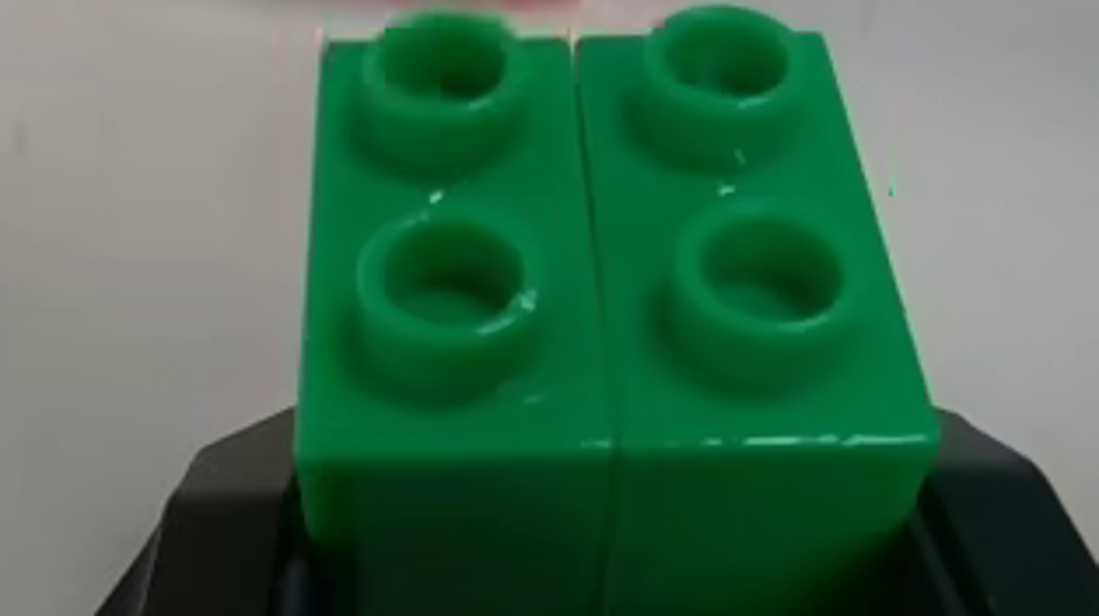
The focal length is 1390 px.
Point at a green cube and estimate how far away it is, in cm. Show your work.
Pixel: (453, 442)
Edge pixels: (306, 327), (600, 327)
Span in pixels = 600 - 306 = 294 px
Real span ≈ 1.6 cm
Distance = focal length · real span / span in pixels = 1390 · 1.6 / 294 = 7.6 cm
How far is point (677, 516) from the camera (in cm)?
7.5
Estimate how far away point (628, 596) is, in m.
0.080
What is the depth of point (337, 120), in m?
0.086
